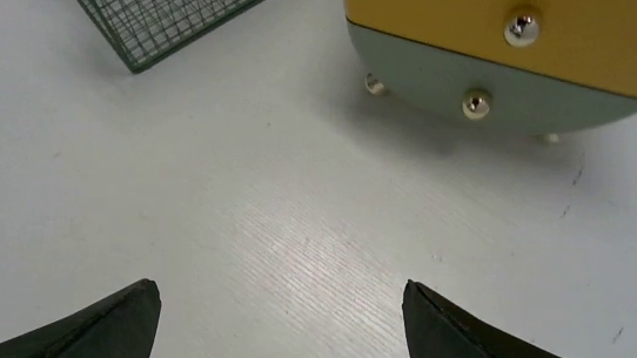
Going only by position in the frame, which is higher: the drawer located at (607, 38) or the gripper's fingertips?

The drawer located at (607, 38)

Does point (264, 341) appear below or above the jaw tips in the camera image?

Below

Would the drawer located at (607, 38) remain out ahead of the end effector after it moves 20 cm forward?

No

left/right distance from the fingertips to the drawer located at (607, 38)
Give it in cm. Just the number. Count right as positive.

17.1

